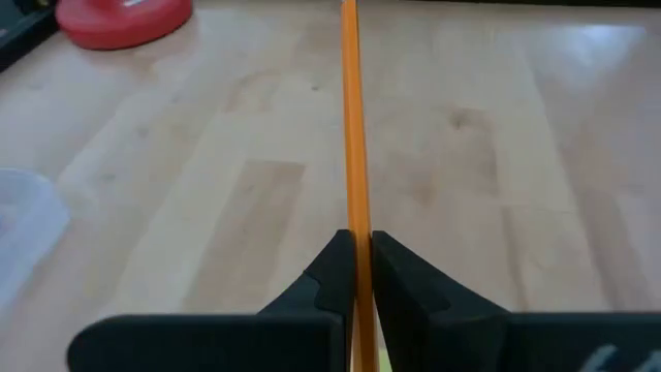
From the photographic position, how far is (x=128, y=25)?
35.9 cm

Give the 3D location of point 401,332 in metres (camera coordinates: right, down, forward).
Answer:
(0.015, 0.032, 0.073)

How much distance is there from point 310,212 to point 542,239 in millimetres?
148

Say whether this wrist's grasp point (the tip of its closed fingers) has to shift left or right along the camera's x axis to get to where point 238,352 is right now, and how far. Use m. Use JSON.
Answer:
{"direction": "left", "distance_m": 0.021}

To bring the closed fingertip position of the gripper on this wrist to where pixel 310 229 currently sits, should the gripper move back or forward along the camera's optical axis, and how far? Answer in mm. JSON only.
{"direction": "forward", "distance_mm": 109}

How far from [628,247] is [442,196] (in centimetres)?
11.2

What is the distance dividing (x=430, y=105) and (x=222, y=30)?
258 mm

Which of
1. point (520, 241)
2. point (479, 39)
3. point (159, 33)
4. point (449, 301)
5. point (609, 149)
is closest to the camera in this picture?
point (449, 301)

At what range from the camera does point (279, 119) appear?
286 millimetres

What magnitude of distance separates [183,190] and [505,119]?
0.260 m

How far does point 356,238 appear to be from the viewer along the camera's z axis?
0.103 m

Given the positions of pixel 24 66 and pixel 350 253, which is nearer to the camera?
pixel 350 253

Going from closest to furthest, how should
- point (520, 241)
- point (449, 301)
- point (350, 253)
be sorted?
point (449, 301), point (350, 253), point (520, 241)

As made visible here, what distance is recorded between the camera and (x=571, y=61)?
12.59 inches

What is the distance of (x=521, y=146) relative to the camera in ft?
0.838

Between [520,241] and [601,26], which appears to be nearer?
[520,241]

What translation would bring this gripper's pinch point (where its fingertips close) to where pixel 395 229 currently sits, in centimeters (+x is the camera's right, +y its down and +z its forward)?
(3.0, 0.8, 10.6)

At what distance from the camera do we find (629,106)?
0.277 m

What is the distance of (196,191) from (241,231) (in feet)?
0.170

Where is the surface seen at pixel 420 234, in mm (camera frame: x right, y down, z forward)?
(56, 29, 213)

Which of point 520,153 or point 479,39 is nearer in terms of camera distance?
point 520,153

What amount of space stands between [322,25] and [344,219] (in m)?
0.261

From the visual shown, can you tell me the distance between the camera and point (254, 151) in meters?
0.264

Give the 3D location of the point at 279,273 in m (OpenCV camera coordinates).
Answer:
(-0.032, 0.051, 0.201)

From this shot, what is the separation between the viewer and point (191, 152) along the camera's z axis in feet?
0.877

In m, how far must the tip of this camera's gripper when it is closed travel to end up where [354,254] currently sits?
0.018

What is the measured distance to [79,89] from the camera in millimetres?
327
